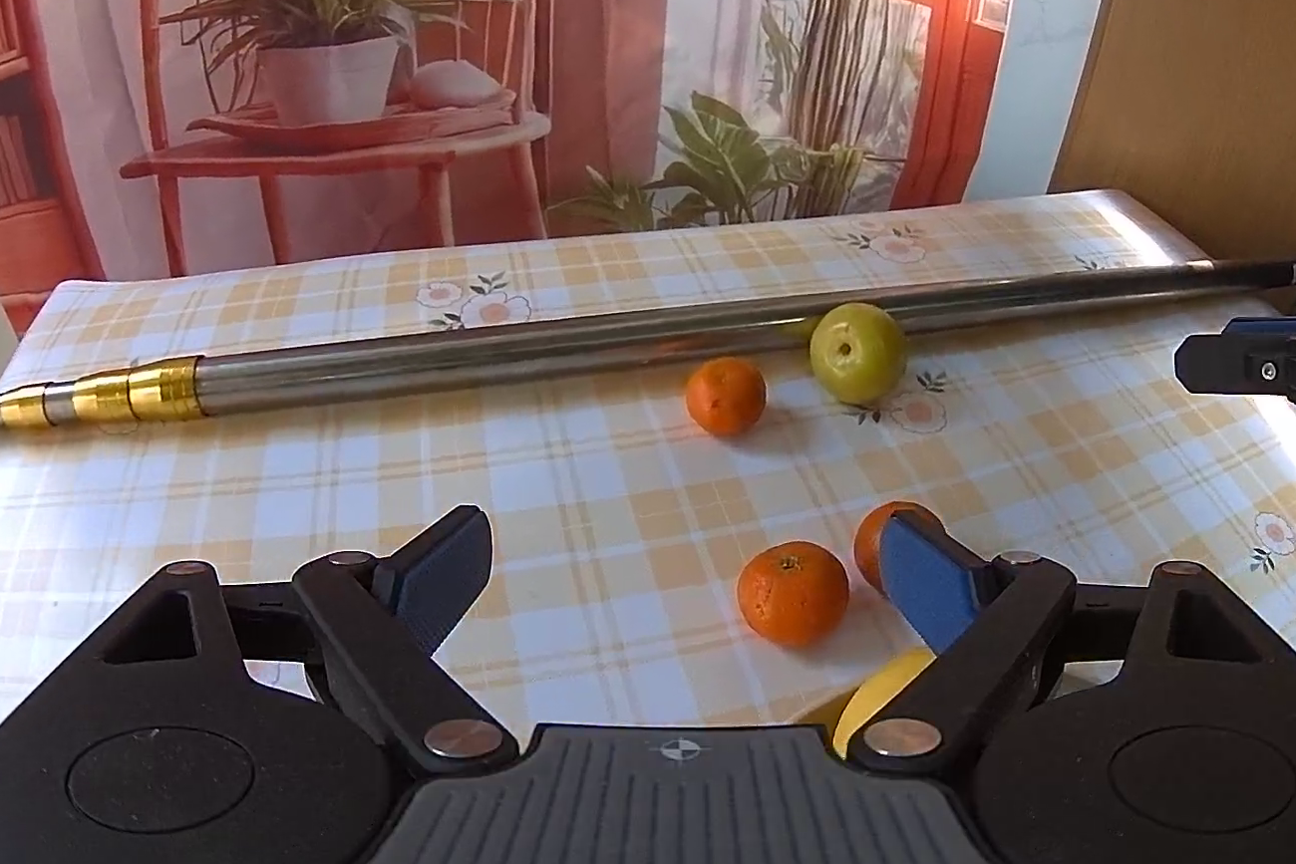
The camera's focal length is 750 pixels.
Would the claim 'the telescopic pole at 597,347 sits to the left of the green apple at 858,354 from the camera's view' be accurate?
Yes.

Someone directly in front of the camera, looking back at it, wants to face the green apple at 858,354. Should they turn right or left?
Left.

